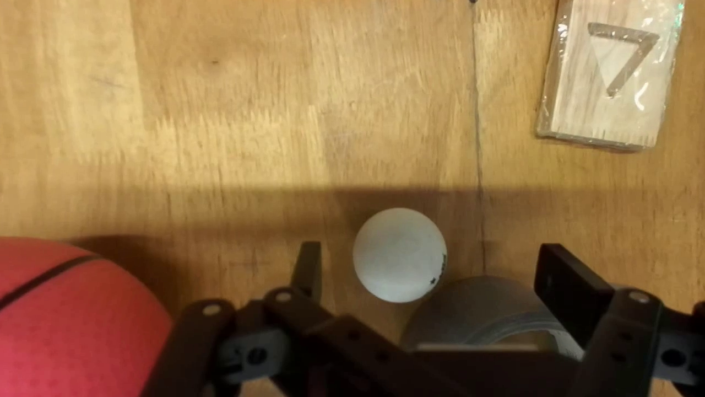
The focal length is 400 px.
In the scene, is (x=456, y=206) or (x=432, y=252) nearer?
(x=432, y=252)

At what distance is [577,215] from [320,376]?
163 millimetres

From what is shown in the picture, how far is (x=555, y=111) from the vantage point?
0.602 ft

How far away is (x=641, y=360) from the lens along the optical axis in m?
0.086

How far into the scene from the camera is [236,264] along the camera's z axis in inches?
7.33

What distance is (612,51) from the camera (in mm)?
183

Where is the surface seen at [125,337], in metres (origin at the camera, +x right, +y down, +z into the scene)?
(-0.066, 0.040, 0.117)

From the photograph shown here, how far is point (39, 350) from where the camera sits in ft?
0.320

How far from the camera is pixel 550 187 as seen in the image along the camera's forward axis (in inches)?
7.86

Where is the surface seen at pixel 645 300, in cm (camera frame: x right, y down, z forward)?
(8.4, 2.9, 11.6)

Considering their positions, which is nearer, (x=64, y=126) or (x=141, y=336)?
(x=141, y=336)

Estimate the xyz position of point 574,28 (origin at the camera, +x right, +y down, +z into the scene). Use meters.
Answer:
(0.098, -0.077, 0.181)

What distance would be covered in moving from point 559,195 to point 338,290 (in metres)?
0.119

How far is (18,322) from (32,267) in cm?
1.9

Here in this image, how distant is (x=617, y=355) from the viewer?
87mm

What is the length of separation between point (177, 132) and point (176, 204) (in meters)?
0.032

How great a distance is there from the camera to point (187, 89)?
0.584ft

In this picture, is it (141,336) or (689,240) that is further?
(689,240)

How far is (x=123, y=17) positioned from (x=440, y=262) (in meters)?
0.169

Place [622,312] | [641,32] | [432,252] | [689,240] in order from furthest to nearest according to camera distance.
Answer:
[689,240] > [641,32] > [432,252] > [622,312]

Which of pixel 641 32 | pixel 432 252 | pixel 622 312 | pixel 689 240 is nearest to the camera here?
pixel 622 312

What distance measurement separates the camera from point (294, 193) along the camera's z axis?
0.612 ft

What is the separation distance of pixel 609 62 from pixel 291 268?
173 millimetres
